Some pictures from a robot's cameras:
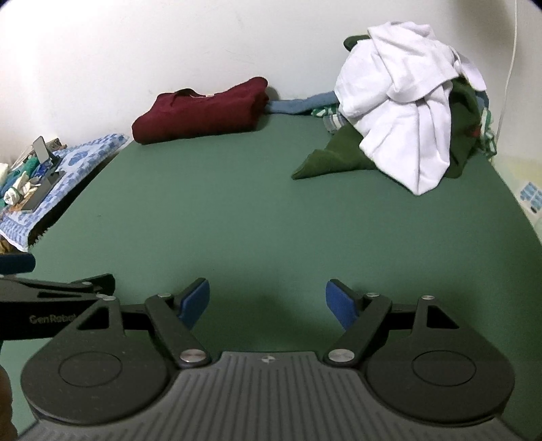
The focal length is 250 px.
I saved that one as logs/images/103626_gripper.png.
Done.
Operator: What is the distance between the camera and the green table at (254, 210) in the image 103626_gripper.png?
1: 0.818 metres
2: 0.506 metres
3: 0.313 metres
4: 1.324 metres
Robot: 3
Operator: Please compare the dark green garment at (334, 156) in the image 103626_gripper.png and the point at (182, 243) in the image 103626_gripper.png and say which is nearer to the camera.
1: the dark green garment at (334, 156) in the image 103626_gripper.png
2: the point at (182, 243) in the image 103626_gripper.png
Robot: 2
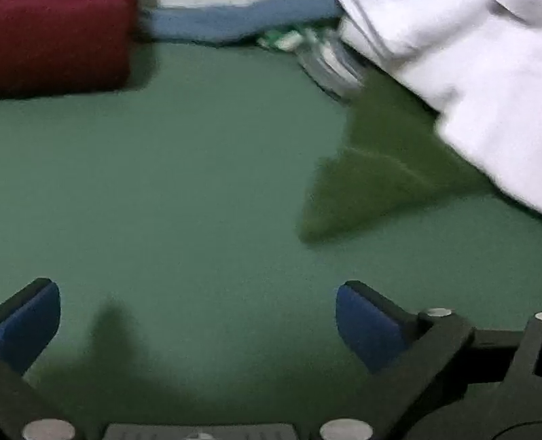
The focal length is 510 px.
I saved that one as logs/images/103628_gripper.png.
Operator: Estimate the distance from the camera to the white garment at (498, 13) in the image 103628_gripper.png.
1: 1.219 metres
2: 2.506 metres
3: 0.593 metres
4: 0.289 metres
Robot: 4
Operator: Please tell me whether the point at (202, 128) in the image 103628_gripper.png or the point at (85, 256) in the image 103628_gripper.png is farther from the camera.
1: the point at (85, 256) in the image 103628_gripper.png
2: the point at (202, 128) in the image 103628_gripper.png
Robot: 2
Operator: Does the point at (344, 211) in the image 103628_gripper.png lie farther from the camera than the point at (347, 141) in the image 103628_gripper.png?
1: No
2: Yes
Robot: 1
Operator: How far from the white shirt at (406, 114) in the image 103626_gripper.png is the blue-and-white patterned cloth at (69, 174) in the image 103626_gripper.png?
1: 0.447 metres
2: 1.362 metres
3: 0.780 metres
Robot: 3
